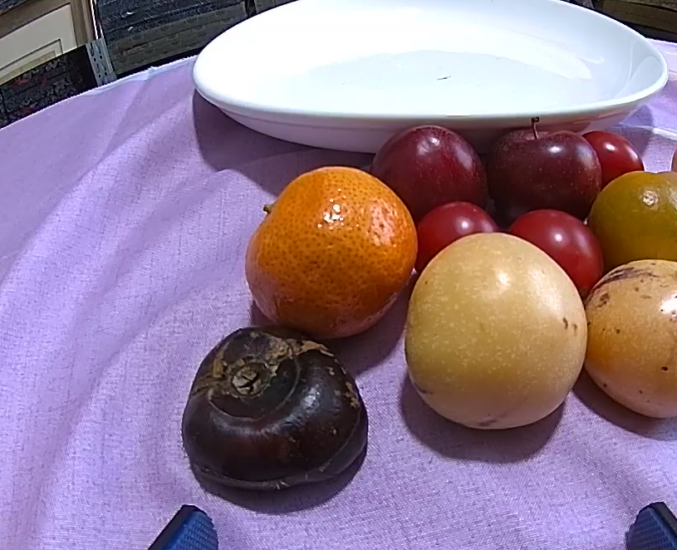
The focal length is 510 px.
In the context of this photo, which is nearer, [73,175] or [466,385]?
[466,385]

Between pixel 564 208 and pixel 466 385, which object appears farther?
pixel 564 208

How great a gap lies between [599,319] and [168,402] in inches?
4.58

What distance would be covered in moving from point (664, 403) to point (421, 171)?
0.314 feet

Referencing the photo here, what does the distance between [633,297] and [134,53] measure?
1456 mm

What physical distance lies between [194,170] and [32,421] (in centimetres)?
13.3

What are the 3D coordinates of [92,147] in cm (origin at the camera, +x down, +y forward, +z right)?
(-8.5, 29.2, -15.7)

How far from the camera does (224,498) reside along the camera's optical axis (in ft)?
0.378

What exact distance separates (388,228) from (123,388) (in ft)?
0.288

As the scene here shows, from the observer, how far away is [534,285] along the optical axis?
101 millimetres

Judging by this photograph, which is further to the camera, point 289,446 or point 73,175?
point 73,175

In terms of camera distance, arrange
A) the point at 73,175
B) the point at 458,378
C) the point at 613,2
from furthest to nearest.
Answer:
the point at 613,2
the point at 73,175
the point at 458,378

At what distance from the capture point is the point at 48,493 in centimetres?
11.5

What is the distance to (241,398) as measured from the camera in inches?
4.45

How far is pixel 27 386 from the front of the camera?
0.148 metres

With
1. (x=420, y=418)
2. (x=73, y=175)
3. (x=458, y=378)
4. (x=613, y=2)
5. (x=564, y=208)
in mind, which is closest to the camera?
(x=458, y=378)

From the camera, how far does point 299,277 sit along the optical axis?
4.72 inches

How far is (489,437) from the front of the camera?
0.385ft

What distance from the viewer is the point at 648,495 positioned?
3.86 inches

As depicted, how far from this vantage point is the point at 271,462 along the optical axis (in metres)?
0.103

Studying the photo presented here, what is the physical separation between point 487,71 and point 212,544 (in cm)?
27.0

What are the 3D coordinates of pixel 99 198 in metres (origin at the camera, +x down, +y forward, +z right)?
(-0.037, 0.208, -0.106)

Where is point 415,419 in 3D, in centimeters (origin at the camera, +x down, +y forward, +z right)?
(3.7, 12.4, 1.9)
